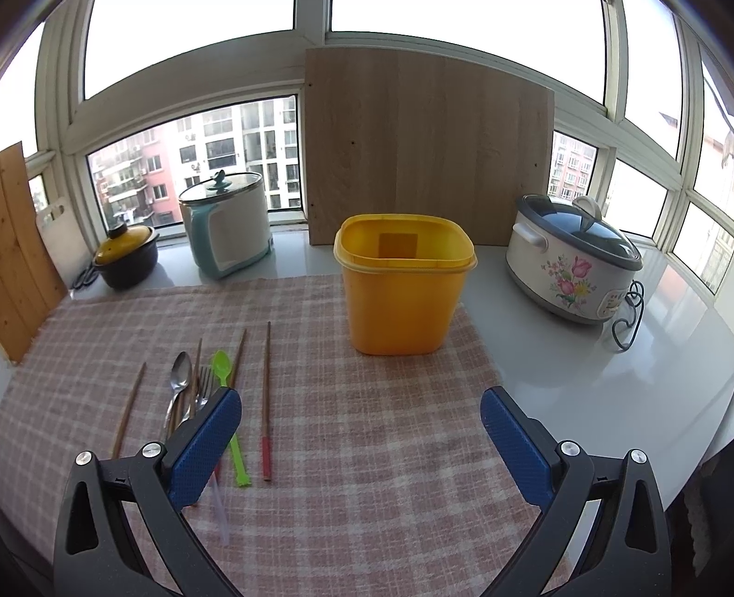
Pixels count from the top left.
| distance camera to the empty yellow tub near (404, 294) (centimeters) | 27.8 |
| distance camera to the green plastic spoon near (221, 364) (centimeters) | 31.1 |
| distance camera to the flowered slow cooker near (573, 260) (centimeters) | 33.9 |
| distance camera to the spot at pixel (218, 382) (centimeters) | 30.0 |
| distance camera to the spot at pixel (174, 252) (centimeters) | 55.6 |
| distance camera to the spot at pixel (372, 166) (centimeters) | 50.6 |
